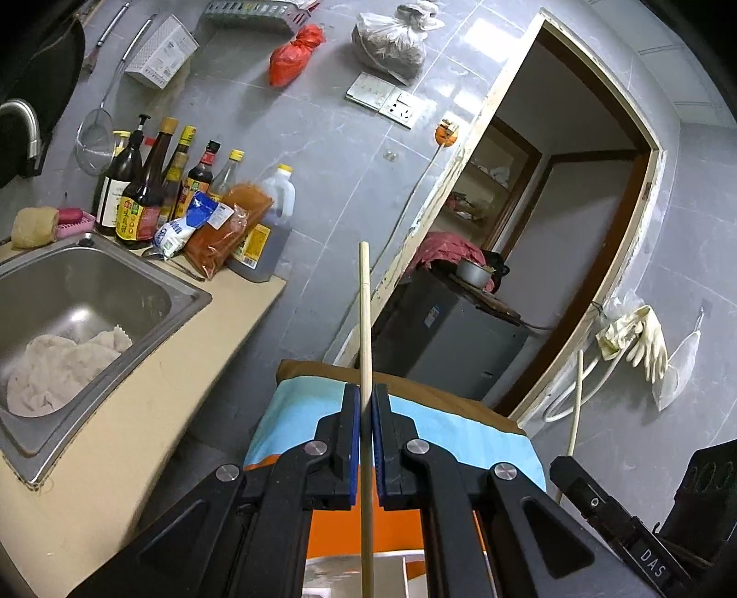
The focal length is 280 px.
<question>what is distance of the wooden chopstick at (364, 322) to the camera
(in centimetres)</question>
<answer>Approximately 12.9 centimetres.</answer>
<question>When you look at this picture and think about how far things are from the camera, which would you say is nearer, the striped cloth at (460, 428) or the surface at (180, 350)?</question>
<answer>The surface at (180, 350).</answer>
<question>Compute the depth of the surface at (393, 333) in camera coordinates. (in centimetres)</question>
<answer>Approximately 154.6 centimetres.</answer>
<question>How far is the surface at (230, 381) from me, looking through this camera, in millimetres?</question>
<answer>Approximately 779 millimetres.</answer>
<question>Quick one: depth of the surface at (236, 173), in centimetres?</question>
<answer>Approximately 55.3 centimetres.</answer>
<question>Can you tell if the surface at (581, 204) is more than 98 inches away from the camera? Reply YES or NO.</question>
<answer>NO.</answer>
